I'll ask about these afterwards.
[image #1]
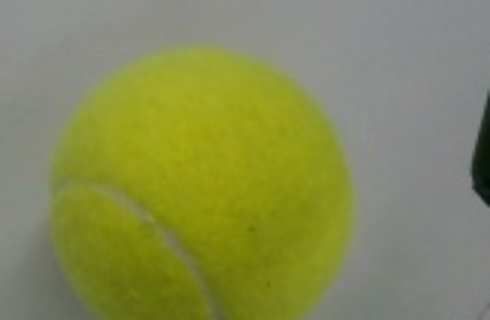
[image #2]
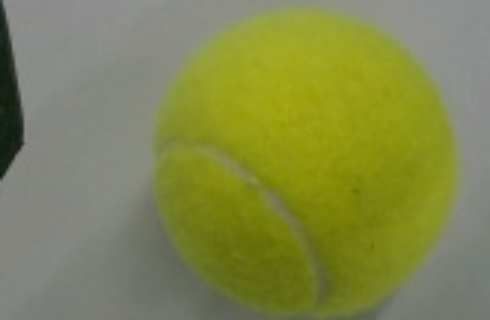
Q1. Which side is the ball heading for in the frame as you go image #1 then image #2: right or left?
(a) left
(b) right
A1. b

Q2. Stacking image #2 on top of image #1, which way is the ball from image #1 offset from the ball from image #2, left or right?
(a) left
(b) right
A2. a

